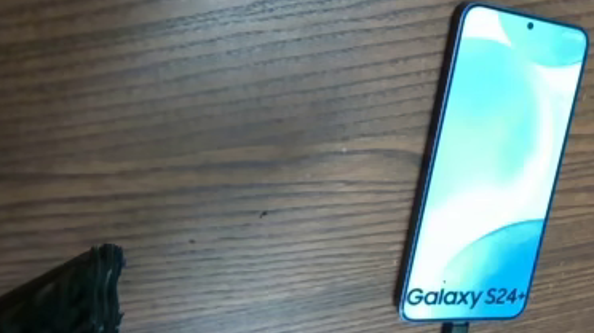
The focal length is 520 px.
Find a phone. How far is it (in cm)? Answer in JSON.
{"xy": [518, 51], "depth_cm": 24.6}
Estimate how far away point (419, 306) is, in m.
0.25
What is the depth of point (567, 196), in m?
0.28
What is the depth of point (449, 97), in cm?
23.8
